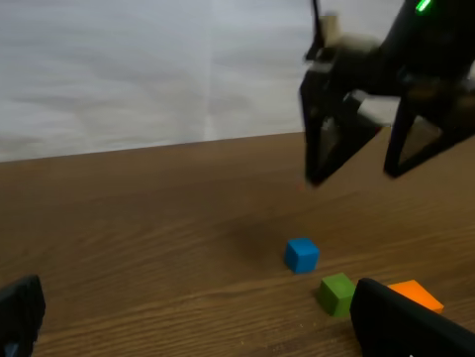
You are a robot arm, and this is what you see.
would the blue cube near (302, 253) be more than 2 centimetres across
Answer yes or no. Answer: Yes
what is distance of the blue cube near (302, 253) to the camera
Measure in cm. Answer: 34.8
